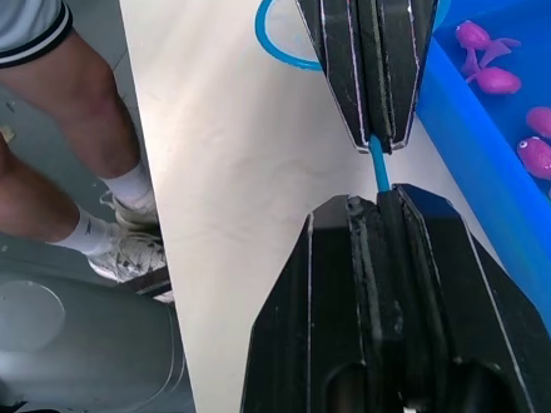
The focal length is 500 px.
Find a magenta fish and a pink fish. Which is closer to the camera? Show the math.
Magenta fish: pixel (494, 80), depth ≈ 26.1 cm
Pink fish: pixel (539, 158), depth ≈ 23.5 cm
Depths: 23.5 < 26.1
Answer: pink fish
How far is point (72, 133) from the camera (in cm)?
89.6
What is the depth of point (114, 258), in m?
1.12
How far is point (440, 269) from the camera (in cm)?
6.5
